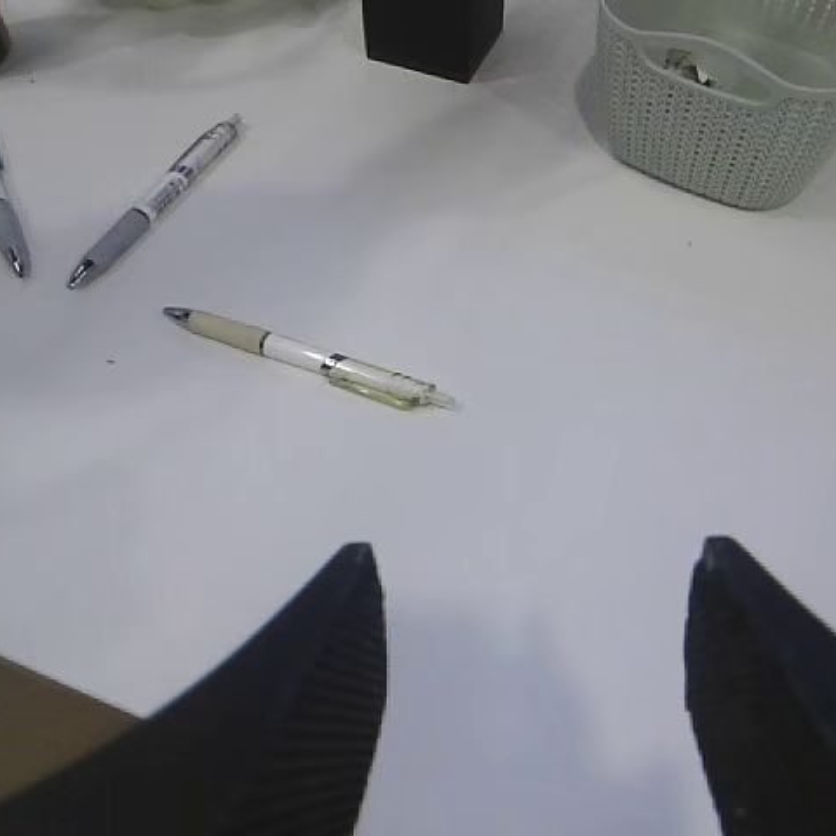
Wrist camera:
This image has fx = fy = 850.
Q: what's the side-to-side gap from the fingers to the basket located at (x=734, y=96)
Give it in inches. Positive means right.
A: 4.2
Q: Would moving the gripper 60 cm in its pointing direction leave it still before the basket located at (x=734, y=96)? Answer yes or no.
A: No.
